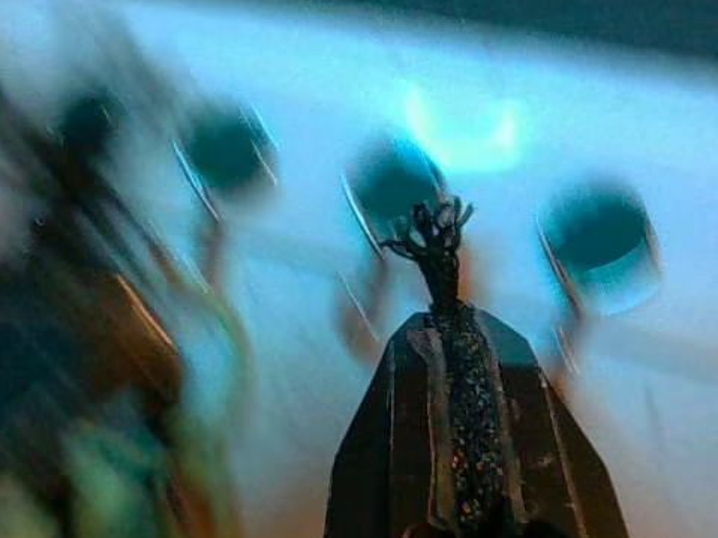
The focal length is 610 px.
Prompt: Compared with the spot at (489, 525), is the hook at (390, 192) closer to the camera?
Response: no

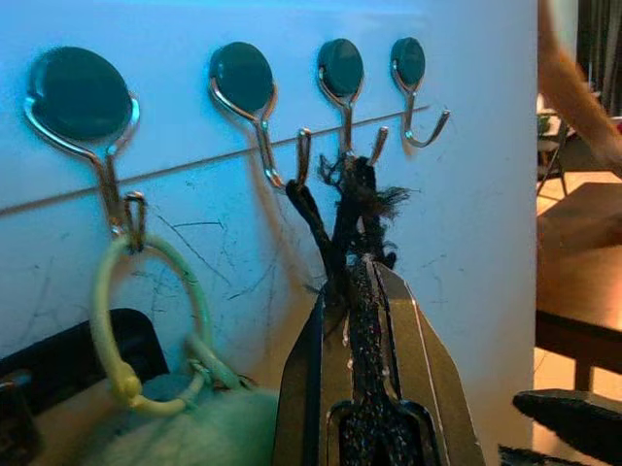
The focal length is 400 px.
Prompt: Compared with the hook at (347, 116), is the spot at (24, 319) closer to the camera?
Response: yes

